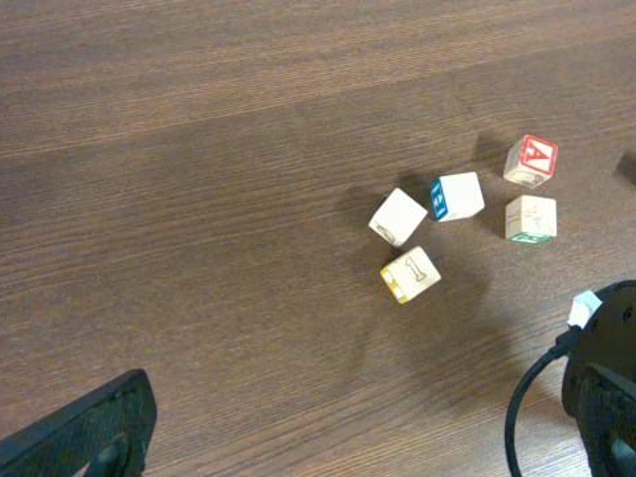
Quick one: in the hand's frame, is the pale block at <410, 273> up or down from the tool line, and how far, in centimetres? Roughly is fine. Move the gripper 9 cm down.
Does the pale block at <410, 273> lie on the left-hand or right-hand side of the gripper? right
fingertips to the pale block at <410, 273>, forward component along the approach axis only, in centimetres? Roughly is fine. Looks like 20 cm.
